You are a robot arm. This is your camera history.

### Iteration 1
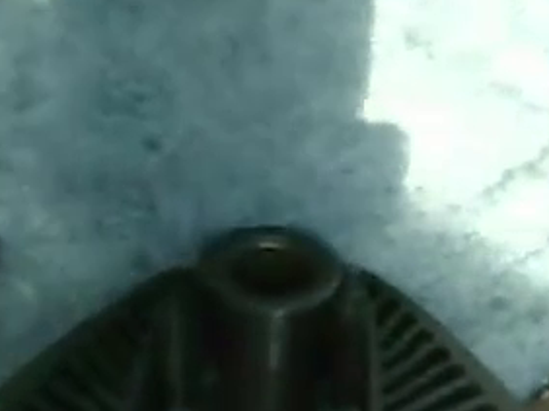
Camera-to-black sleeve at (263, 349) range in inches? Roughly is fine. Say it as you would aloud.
Four inches.
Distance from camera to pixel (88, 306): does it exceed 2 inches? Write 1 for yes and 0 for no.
1
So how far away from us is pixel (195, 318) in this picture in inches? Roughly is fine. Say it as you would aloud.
Four inches.

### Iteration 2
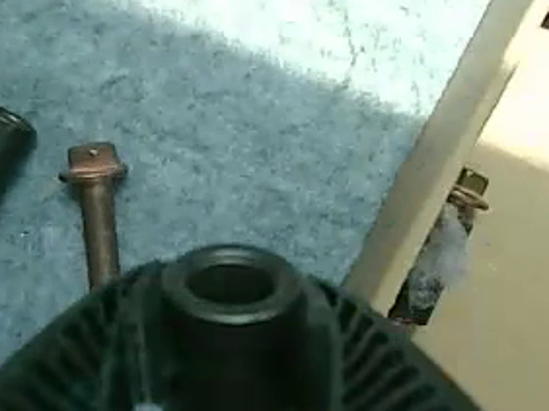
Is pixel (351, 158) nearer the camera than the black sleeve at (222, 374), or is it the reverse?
The black sleeve at (222, 374).
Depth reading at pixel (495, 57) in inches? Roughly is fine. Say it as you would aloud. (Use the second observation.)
Nine inches.
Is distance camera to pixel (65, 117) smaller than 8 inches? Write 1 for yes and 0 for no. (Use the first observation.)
1
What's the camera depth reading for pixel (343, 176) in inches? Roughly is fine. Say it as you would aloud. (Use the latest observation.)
Eleven inches.
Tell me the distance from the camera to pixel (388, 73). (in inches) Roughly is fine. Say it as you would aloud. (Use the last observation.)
Eleven inches.
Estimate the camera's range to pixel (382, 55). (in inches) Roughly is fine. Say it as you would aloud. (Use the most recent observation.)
Eleven inches.
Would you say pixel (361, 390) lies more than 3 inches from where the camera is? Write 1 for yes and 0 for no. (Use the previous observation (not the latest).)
1
